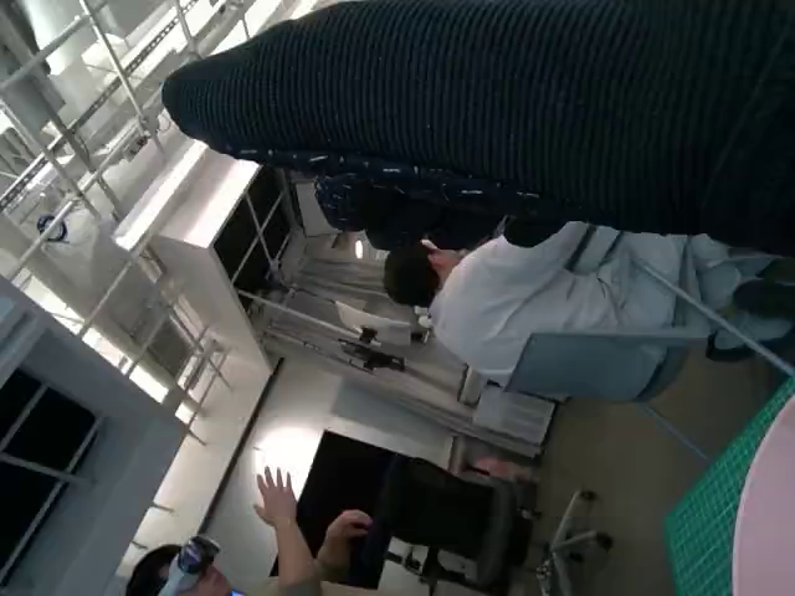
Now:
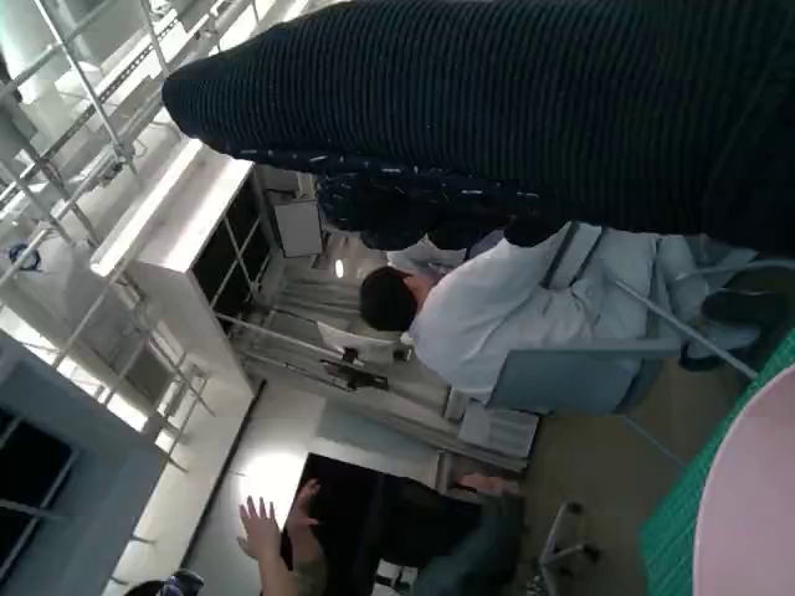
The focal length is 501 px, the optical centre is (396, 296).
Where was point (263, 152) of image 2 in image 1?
on the gripper
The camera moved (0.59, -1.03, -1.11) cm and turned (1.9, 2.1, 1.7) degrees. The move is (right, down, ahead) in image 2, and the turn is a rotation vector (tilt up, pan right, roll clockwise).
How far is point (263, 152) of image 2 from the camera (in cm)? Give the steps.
In image 1: it moves with the camera, so can't triangulate
Depth by eye ≈ 9.9 cm
